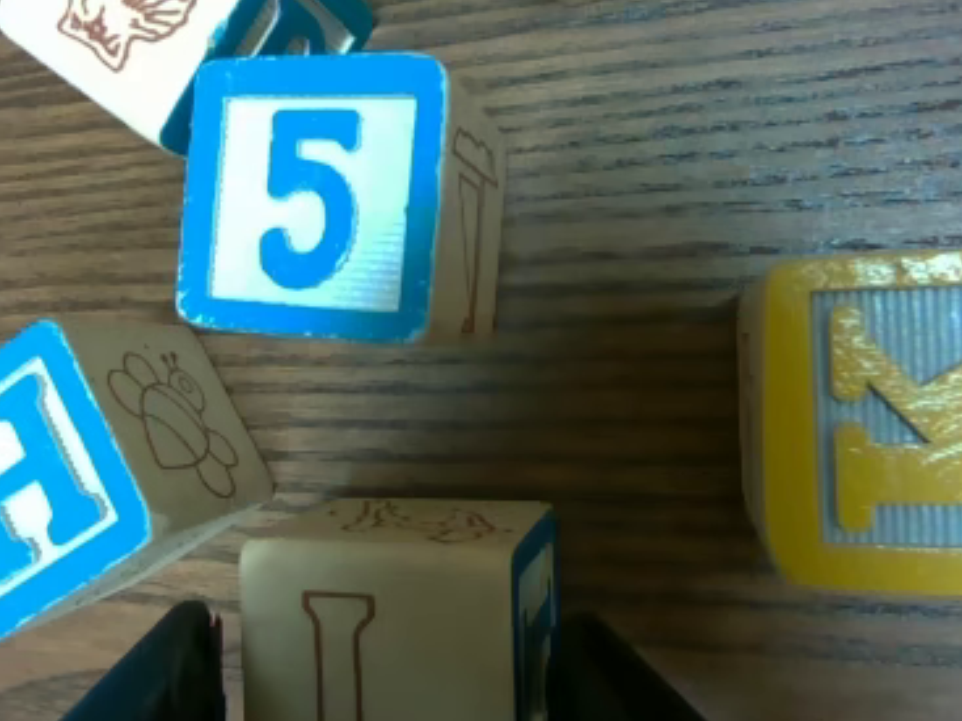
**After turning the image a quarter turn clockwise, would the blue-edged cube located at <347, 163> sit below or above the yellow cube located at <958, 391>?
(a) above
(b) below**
(a)

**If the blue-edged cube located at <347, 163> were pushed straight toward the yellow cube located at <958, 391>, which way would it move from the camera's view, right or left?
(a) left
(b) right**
(b)

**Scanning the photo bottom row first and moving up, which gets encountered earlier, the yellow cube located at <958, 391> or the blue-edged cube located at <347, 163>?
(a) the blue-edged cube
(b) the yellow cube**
(b)

